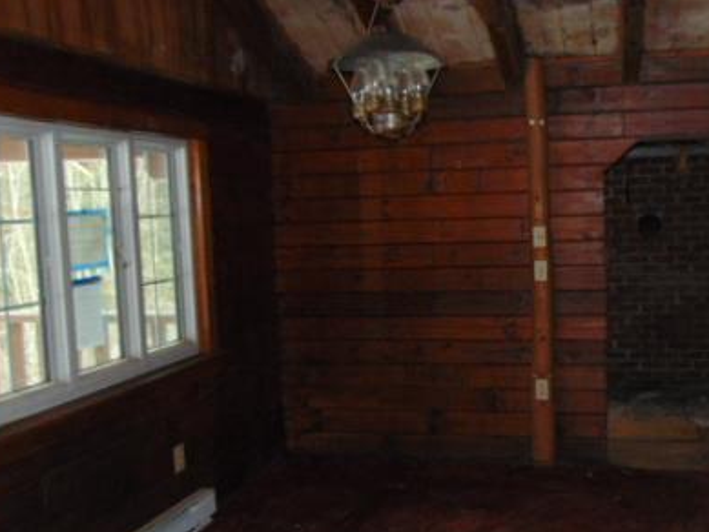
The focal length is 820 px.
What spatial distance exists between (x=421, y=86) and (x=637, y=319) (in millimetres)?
3862

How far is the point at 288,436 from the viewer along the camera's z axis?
16.2ft

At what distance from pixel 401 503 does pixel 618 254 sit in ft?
10.7

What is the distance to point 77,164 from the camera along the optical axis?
11.2 feet

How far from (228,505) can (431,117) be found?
2288mm

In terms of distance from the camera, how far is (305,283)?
4822mm

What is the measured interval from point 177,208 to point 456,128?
1.55 metres

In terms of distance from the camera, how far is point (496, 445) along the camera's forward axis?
456 centimetres

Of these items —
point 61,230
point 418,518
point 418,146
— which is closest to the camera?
point 61,230

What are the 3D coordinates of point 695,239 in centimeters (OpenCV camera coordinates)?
(264, -21, 616)

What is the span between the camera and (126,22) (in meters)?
3.41

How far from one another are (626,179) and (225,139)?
3436 mm

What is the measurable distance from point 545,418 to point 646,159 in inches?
109

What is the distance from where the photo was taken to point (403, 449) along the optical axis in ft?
15.5

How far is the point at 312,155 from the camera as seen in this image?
4751mm

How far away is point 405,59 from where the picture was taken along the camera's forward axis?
9.29 ft

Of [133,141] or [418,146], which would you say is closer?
[133,141]

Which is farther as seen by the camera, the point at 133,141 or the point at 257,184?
the point at 257,184

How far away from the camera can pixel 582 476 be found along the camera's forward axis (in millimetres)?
4233

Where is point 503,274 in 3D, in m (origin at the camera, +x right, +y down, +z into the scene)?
(0.82, 0.04, 4.46)

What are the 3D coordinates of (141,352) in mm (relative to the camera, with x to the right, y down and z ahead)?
(-909, 375, 3665)

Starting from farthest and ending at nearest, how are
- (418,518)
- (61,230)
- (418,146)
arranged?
1. (418,146)
2. (418,518)
3. (61,230)

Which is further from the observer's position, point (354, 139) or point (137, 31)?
point (354, 139)
